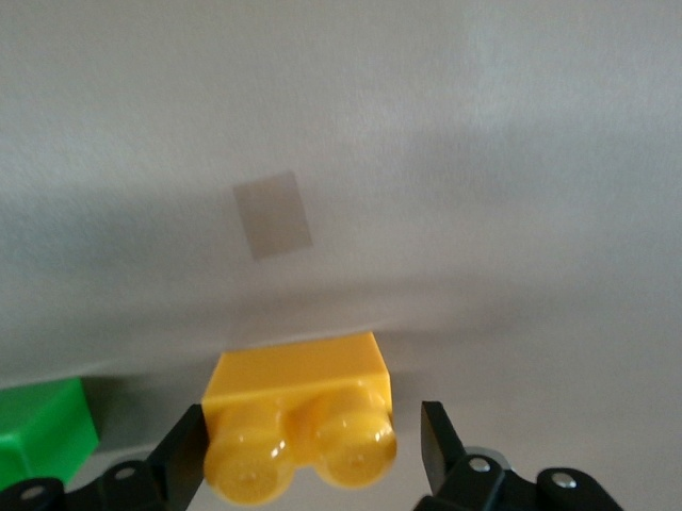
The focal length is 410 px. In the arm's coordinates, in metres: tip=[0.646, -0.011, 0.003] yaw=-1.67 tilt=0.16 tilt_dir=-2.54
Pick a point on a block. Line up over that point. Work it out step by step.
Block: pixel (288, 407)
Where the gripper would land: (318, 416)
Offset right in the picture ~ -0.010 m
Offset up in the picture ~ 0.018 m
Picture right, in the arm's axes = (cos(yaw), sin(yaw)) = (cos(-1.67), sin(-1.67)) = (-0.099, -0.995)
Picture up, in the arm's axes = (-sin(yaw), cos(yaw)) = (0.995, -0.099)
Move = offset right * picture right + offset up * picture up = -0.010 * (-0.099, -0.995) + 0.018 * (0.995, -0.099) = (0.019, 0.008) m
Target = tip + move = (0.646, -0.011) + (0.019, 0.008) = (0.665, -0.003) m
Distance to move = sqrt(0.019**2 + 0.008**2) = 0.021 m
Lined up before moving (within 0.02 m)? 0.021 >= 0.02, so no
